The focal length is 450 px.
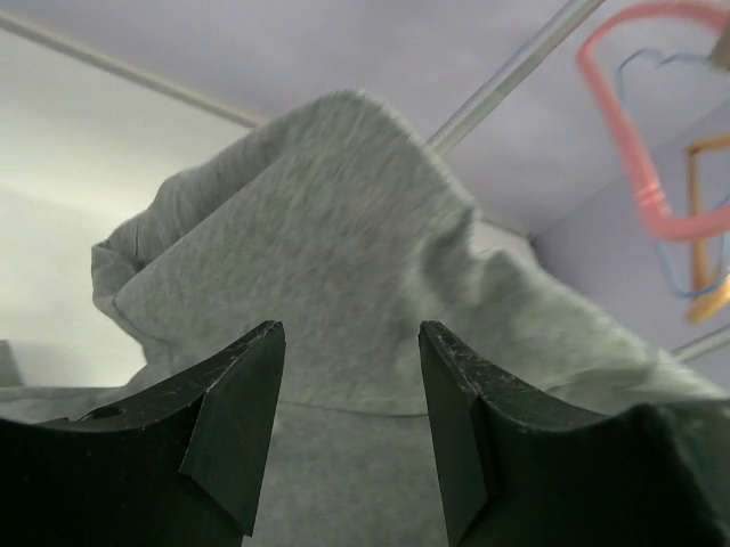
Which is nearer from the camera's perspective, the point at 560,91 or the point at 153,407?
the point at 153,407

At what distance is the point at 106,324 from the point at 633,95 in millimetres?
781

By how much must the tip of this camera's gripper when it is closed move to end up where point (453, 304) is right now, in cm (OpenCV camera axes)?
(3.5, -0.8, 0.6)

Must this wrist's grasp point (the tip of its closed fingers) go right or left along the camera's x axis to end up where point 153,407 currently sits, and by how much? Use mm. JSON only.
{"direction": "left", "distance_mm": 31}

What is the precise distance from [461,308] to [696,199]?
2.605ft

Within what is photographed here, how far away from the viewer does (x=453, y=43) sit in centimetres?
57.8

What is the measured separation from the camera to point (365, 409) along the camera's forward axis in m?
0.20

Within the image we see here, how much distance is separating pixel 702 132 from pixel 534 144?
286 mm

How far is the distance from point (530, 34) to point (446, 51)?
0.11m

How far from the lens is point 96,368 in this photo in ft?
1.07

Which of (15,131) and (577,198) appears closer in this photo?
(15,131)

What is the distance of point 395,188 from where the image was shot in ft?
0.50

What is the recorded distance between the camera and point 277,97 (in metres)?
0.60

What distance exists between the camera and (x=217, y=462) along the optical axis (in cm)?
8.5

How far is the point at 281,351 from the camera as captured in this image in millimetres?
145

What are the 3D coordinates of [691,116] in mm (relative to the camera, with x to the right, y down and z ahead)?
(548, -277, 748)

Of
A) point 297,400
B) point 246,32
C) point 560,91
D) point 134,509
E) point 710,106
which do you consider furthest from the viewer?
point 710,106

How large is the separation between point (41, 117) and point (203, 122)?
0.564ft

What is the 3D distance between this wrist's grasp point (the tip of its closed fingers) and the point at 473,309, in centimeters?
4.2

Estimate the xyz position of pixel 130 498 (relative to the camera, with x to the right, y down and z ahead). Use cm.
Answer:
(-3.1, 2.9, 5.8)

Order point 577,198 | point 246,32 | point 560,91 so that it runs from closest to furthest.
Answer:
1. point 246,32
2. point 560,91
3. point 577,198

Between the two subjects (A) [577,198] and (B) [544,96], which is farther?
(A) [577,198]

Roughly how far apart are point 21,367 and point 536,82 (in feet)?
2.26

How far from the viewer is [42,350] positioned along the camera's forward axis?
312 mm

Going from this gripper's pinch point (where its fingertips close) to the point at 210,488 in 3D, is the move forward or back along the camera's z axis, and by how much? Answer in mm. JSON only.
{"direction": "back", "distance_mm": 67}

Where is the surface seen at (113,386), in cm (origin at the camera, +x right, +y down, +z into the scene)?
(-18.8, 7.9, 32.6)

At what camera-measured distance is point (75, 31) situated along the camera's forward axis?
491 millimetres
